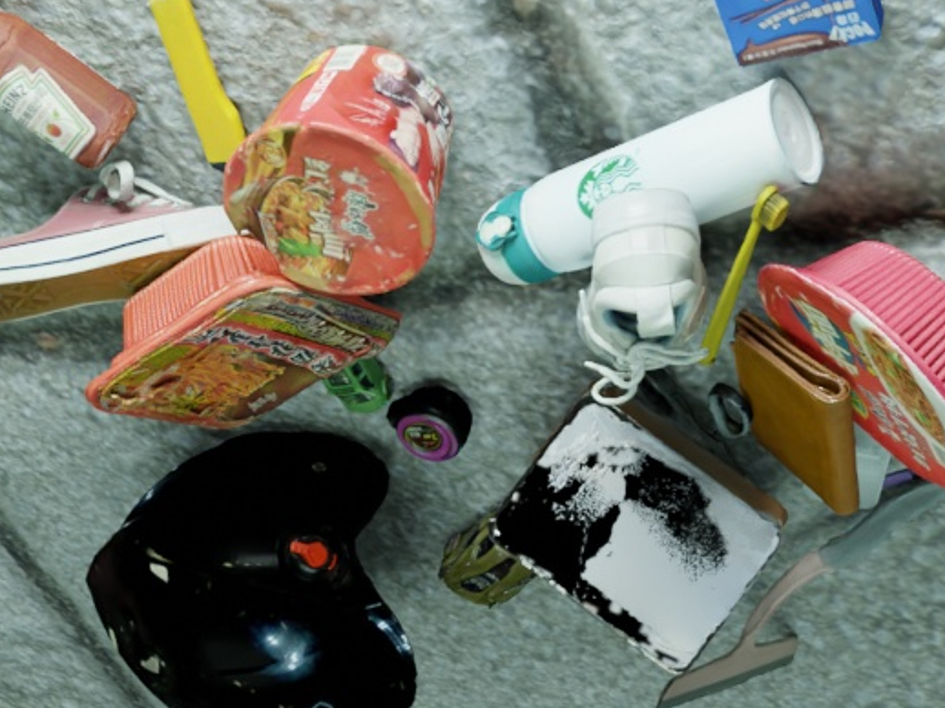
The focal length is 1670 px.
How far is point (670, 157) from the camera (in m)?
1.02
